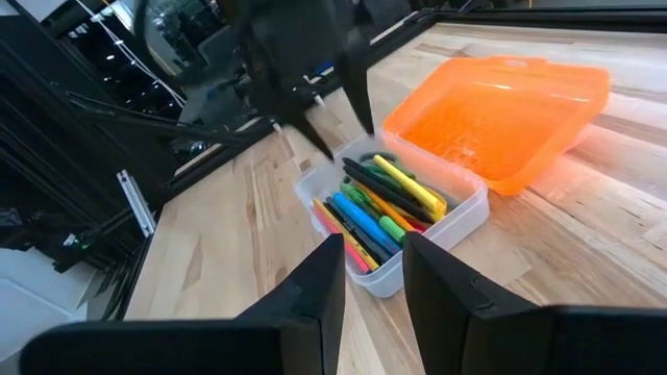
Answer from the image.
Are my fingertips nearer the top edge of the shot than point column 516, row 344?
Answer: Yes.
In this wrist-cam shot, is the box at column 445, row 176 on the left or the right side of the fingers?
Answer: Right.
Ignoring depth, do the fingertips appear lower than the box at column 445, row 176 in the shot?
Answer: Yes.
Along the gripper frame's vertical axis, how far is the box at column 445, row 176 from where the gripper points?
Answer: 46 millimeters down.
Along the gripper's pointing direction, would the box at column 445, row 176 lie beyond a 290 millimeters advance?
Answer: no
